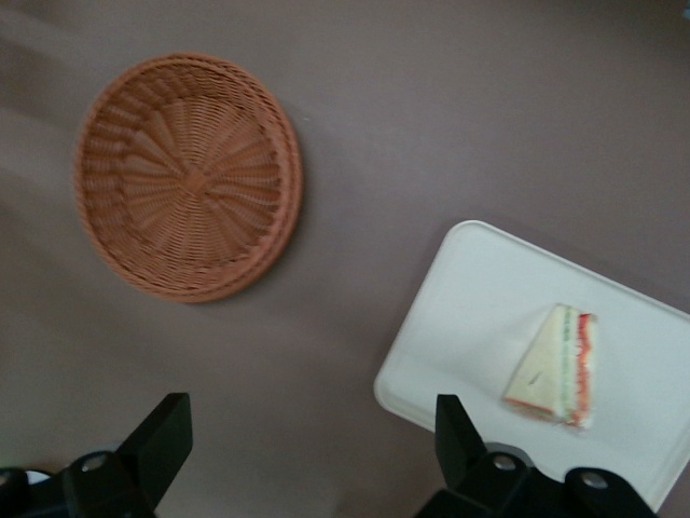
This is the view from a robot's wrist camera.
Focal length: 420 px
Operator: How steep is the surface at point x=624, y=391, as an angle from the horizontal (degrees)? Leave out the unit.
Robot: 0
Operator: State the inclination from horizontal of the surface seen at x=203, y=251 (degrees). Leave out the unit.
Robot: 11
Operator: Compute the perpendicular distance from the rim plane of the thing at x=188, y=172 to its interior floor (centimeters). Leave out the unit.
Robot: 4.9
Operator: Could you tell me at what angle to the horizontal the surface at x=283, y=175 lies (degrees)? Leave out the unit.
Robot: 55
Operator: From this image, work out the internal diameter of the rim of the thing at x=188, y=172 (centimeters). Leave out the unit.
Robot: 27.2
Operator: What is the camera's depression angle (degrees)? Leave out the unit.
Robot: 81
